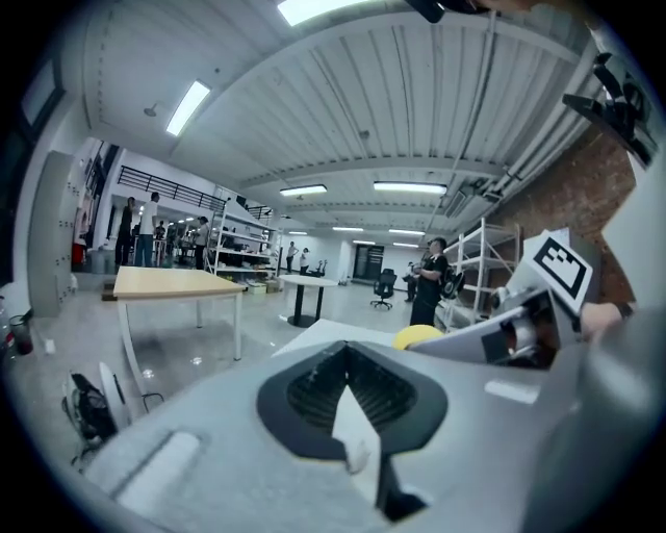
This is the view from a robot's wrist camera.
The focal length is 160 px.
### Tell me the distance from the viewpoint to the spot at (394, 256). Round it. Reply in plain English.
The camera is 4.8m from the spot at (394, 256).

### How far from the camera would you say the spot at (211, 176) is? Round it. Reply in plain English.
I'd estimate 2.7m.

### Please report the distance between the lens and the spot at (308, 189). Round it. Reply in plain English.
2.8m.

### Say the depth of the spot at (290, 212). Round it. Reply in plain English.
Depth: 4.4m.

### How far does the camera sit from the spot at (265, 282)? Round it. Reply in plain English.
It's roughly 3.6m from the lens.

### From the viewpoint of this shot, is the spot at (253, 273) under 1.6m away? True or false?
False

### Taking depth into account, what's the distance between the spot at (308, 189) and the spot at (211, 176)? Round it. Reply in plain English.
Looks like 2.4m.

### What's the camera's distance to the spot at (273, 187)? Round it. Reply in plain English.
Close to 3.3m.

